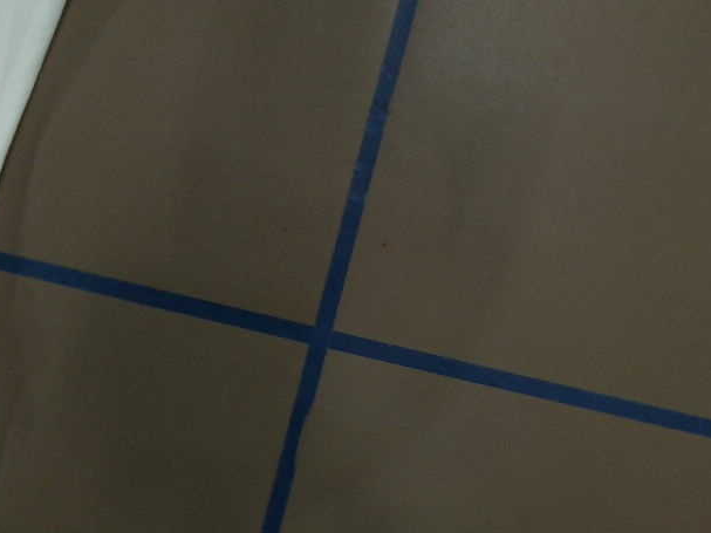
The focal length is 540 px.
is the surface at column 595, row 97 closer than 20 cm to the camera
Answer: No
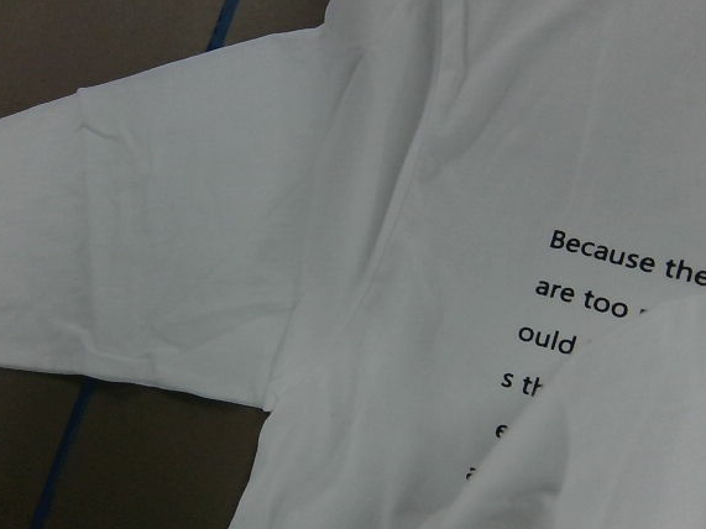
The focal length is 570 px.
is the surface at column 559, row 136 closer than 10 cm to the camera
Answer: No
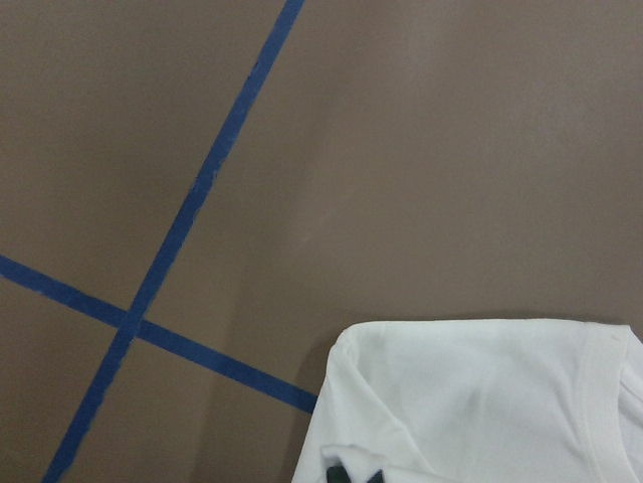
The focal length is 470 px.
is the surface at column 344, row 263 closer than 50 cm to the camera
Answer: Yes
